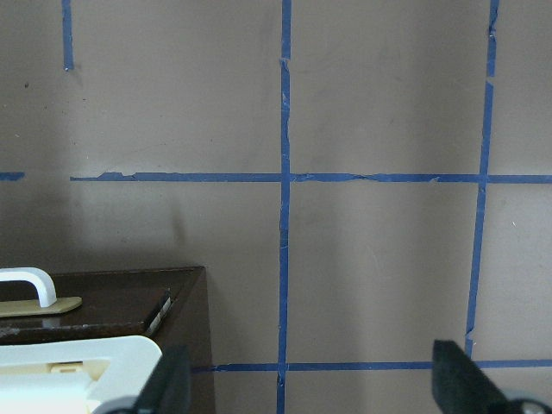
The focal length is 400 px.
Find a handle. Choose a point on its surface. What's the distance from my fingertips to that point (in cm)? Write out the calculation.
Where the fingertips would meet: at (308, 354), depth ≈ 16.0 cm
Handle: at (33, 275), depth ≈ 35.6 cm
Forward = object depth - fingertip depth = 35.6 - 16.0 = 19.6 cm
Right of the fingertips ≈ -23.3 cm
Down from the fingertips ≈ 0.4 cm
Distance = sqrt(forward^2 + right^2 + down^2) = sqrt(19.6^2 + (-23.3)^2 + 0.4^2) = 30.5 cm
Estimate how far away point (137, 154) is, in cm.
46.3
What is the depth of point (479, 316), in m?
0.505
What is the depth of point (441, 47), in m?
0.458
